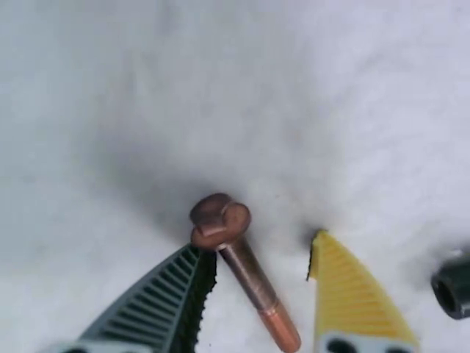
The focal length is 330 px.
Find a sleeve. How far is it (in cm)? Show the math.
Location: (454, 290)
Edge pixels: (450, 259), (450, 316)
Size in pixels = 316 − 259 = 57 px
Physical size ≈ 2.2 cm
Depth = focal length × physical size / size in pixels = 330 × 2.2 / 57 = 12.7 cm
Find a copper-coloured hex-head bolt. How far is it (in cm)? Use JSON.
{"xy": [246, 274], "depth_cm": 11.5}
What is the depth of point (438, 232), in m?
0.132
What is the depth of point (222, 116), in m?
0.107
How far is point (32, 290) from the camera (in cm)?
12.4
